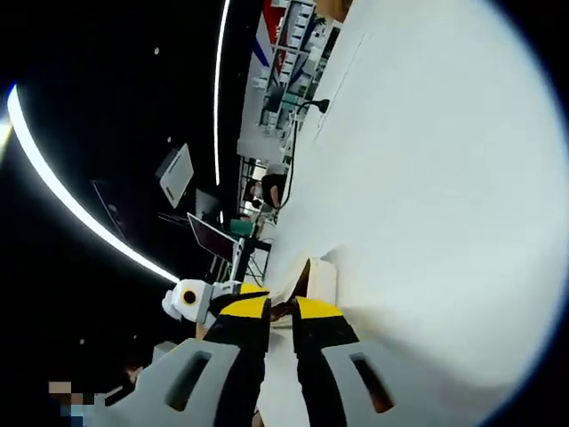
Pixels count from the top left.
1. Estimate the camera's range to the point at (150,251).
294.2 cm.
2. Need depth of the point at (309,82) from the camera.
379.4 cm.
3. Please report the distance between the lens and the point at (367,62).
19.5 cm.
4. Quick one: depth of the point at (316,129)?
50.0 cm.
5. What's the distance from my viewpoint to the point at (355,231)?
15.1 cm.
